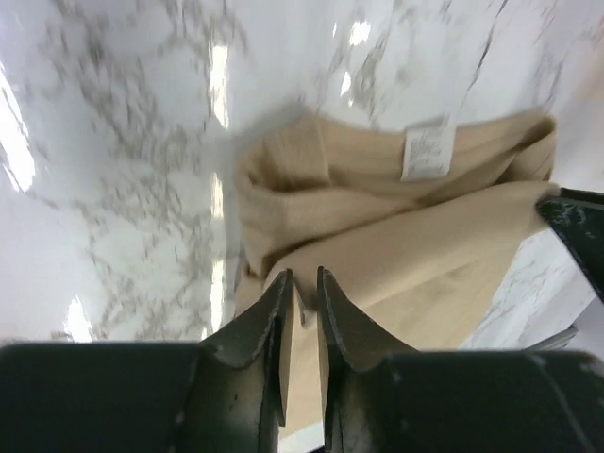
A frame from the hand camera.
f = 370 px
Would the surface at (240, 291) be farther from the viewpoint than the surface at (146, 78)?
[A] Yes
[B] No
[A]
The surface at (376, 125) — depth?
[A] 19 cm
[B] 31 cm
[A]
How far back from the lens is the tan t-shirt at (425, 256)?
[A] 11 cm
[B] 19 cm
[C] 7 cm
[D] 31 cm
[B]
what depth is the surface at (117, 164) at
[A] 14 cm
[B] 8 cm
[A]
The surface at (78, 169) and the tan t-shirt at (425, 256): distance?
[A] 9 cm
[B] 16 cm
[B]
From this vantage point, how far off is the surface at (178, 274)?
[A] 36 cm
[B] 19 cm
[C] 10 cm
[B]
